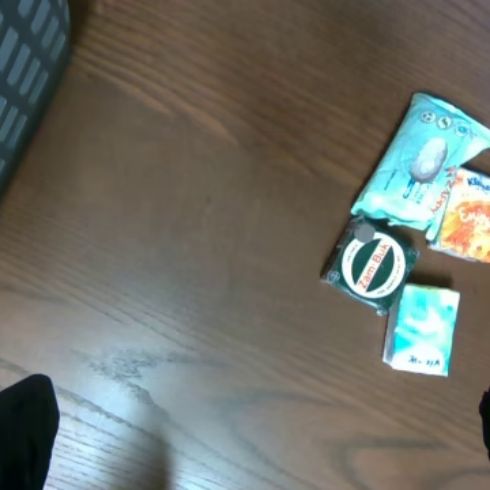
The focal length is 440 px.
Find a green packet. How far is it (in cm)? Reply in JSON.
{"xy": [369, 264], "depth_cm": 37.7}
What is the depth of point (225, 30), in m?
0.391
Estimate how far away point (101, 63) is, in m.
0.379
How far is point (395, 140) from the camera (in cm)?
38.9
